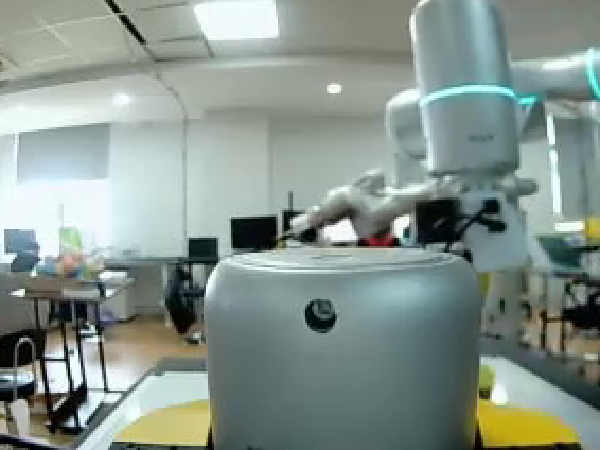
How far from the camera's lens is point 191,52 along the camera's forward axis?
3798 mm

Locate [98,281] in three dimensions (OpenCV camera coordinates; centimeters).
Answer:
(-106.0, 29.6, 217.9)

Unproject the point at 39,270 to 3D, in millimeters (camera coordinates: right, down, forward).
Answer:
(-1357, 241, 2040)

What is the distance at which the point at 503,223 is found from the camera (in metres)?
0.371

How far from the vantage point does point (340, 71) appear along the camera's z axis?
162.53 inches

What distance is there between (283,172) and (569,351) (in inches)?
135.17

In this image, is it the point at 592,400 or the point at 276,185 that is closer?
the point at 592,400

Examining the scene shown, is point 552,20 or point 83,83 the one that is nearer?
point 552,20

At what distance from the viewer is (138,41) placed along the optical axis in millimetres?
3441

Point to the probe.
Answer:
[344, 429]

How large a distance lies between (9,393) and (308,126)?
4208 mm

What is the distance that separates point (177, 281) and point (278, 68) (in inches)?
91.63

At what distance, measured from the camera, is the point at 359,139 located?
16.476 feet

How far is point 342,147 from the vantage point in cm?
500.9

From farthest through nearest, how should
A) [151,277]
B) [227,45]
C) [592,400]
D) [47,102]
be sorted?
[151,277], [47,102], [227,45], [592,400]

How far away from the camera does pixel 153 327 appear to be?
4.758 m

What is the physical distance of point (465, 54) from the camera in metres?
0.381

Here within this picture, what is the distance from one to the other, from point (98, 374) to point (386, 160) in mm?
3716
